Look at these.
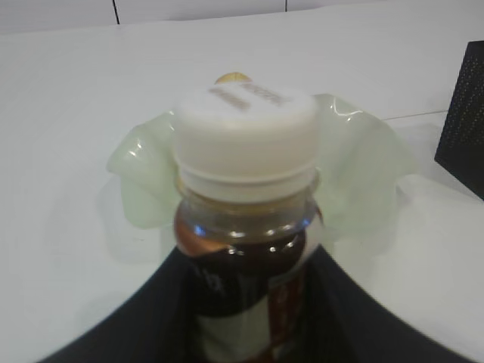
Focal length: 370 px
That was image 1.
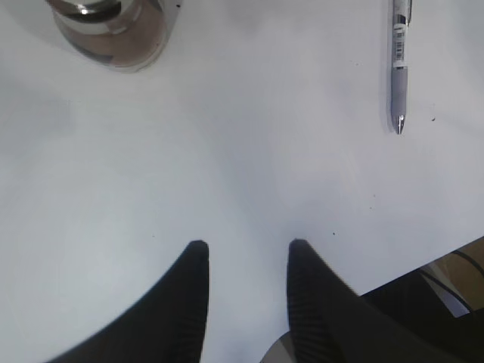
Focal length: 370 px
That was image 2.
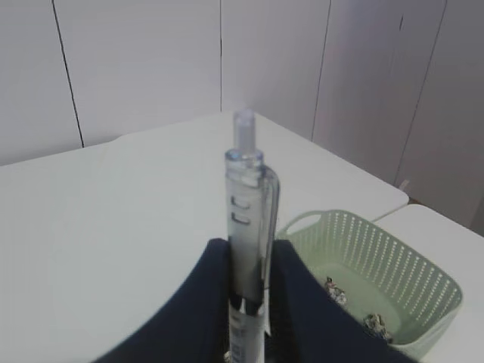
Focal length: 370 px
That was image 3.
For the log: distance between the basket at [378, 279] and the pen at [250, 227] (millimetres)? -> 495
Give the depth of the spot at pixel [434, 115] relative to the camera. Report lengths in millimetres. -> 1630
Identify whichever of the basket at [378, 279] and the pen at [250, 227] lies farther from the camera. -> basket
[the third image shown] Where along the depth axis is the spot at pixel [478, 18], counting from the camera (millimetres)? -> 1404
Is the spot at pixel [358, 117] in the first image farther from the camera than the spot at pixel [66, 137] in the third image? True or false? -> False
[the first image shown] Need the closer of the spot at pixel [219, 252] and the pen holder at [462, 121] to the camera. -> spot at pixel [219, 252]
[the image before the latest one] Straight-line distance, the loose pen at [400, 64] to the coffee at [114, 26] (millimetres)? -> 236
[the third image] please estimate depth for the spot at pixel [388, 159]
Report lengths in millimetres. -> 1754
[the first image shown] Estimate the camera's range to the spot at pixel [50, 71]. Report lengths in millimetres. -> 600
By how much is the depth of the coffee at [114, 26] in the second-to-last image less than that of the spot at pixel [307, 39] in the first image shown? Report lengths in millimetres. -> 530
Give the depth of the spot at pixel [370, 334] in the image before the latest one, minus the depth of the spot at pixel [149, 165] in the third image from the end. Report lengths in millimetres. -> -226
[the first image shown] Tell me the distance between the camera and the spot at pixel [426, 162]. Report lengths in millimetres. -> 346
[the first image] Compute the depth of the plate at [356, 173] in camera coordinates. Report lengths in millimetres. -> 293
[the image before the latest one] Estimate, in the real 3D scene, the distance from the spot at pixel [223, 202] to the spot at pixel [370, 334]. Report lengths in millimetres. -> 243
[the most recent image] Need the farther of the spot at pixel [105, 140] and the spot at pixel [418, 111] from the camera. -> spot at pixel [418, 111]
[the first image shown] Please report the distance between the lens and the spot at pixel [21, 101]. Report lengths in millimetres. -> 506
